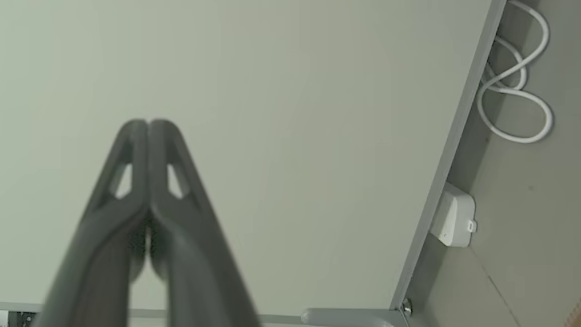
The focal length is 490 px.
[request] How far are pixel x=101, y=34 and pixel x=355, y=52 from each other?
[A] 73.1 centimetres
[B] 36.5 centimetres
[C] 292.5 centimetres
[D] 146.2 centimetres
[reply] [B]
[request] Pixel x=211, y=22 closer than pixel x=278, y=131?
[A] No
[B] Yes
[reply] [B]
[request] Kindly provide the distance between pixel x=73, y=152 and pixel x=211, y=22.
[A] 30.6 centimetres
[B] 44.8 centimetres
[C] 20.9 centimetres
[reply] [A]
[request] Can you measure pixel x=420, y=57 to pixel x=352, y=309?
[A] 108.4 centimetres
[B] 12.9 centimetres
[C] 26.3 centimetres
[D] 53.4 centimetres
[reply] [D]
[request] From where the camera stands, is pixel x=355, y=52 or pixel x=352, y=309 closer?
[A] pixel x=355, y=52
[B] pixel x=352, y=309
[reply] [A]
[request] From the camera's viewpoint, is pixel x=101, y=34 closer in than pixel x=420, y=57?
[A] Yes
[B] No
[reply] [A]
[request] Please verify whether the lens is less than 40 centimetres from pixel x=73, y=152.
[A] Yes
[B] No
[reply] [B]
